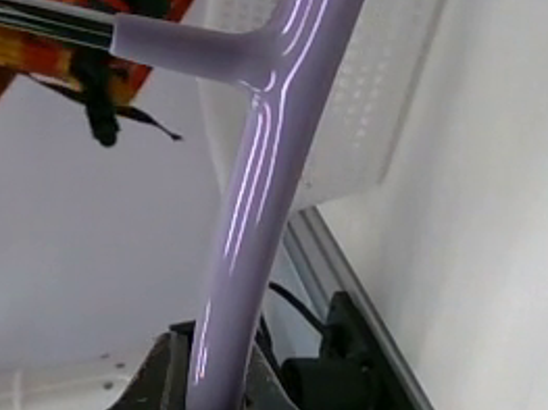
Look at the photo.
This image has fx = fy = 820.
Query: delta depth pixel x=455, y=46 vs pixel x=230, y=388? A rough figure will do.
Result: 41 cm
Query: Of the two, pixel x=438, y=404 and pixel x=167, y=346, which is closest to the camera?
Result: pixel x=167, y=346
Query: what depth is pixel x=313, y=103 at
A rough figure will do.
Result: 9 cm
Query: How far does the camera sit from pixel x=238, y=286? A rough figure will do.
Result: 9 cm
